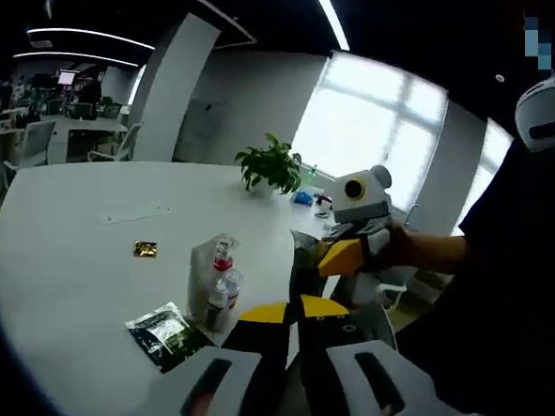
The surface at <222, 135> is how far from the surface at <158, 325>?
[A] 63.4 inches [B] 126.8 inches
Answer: B
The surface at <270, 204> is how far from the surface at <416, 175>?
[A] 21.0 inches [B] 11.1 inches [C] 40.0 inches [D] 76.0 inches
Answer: D
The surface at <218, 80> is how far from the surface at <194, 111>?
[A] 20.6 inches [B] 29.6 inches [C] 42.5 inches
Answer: B
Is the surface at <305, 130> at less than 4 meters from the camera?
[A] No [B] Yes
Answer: B
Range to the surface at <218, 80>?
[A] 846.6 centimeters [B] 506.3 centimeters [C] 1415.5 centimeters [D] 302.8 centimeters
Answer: D
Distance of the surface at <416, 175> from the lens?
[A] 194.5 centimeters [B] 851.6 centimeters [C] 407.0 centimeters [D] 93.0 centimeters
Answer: A
